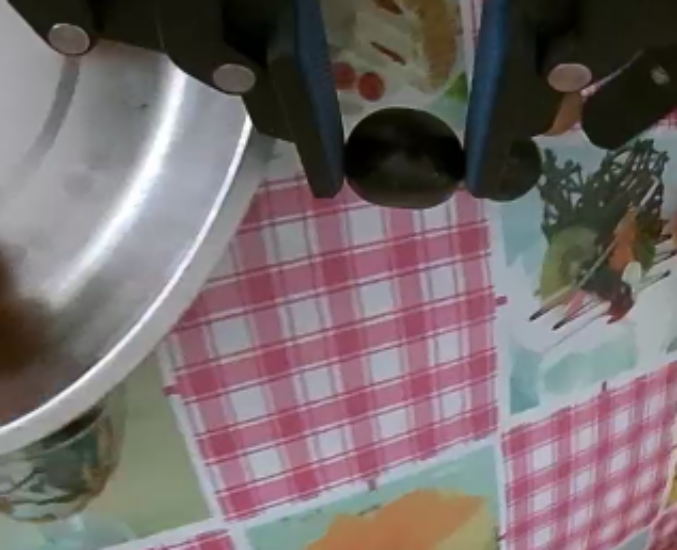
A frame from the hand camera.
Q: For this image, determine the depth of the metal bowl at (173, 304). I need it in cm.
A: Roughly 14.0 cm from the viewpoint.
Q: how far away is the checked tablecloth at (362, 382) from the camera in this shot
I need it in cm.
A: I'd estimate 19.9 cm.
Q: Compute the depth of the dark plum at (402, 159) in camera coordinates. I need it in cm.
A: Depth: 11.6 cm.
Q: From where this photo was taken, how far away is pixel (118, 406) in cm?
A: 17.3 cm, roughly.
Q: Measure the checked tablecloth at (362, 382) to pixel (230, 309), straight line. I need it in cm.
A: ~5.6 cm
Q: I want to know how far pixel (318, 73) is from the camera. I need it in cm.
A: Maybe 8.9 cm.
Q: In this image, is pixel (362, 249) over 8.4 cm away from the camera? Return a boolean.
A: True
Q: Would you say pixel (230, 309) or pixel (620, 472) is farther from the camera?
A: Pixel (620, 472) is the more distant one.
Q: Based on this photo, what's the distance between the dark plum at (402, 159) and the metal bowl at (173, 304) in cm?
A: Around 6.9 cm, point to point.
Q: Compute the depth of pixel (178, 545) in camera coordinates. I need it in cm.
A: Pixel (178, 545) sits about 19.0 cm away.
